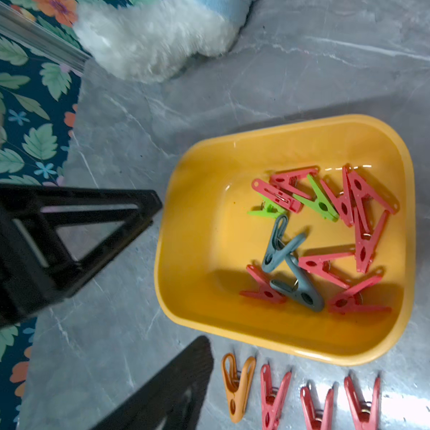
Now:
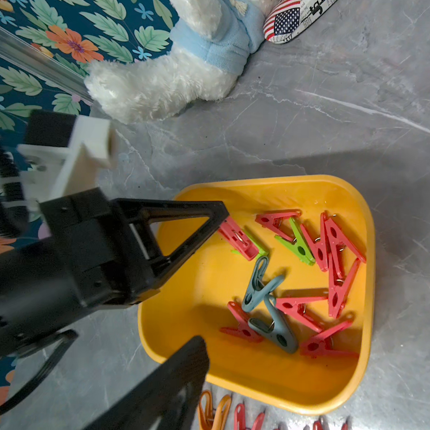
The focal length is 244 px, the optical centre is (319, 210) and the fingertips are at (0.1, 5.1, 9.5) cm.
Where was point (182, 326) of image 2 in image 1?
[199, 291]
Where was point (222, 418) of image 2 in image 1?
[248, 379]
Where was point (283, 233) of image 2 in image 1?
[300, 191]
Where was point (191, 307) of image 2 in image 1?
[206, 273]
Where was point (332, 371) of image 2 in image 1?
[362, 326]
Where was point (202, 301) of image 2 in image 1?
[218, 266]
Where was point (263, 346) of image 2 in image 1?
[287, 306]
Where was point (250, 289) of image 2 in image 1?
[270, 249]
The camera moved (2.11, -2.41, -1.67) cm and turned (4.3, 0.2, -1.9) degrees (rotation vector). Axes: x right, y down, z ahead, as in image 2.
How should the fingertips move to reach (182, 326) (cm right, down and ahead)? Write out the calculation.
In image 1: (199, 291)
Lens distortion: small, but non-square pixels can throw off triangulation
Depth ≈ 26.6 cm
Right of the camera ≈ -15.0 cm
Down from the camera ≈ 11.8 cm
Offset = (right, down, depth) − fingertips = (-15.0, 11.8, 26.6) − (0.1, 5.1, 9.5) = (-15.1, 6.7, 17.1) cm
Between the fingers? no
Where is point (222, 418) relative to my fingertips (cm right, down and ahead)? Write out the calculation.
In image 1: (248, 379)
Lens distortion: small
Without the rotation = (248, 379) rotated by (-4.3, -0.2, 1.9) degrees = (237, 405)
Disparity in x = 237 − 222 = 15 px
Pixels from centre = 237 − 319 = -82 px
Depth = (focal length × move right − pixels from centre × move ahead) / disparity = (244 × 2.11 − (-82) × (-1.67)) / 15 = (514.84 − 136.94) / 15 = 377.9 / 15 = 25.2 cm
Right of the camera ≈ -10.1 cm
Down from the camera ≈ 20.2 cm
Offset = (right, down, depth) − fingertips = (-10.1, 20.2, 25.2) − (0.1, 5.1, 9.5) = (-10.2, 15.1, 15.7) cm
Between the fingers? no
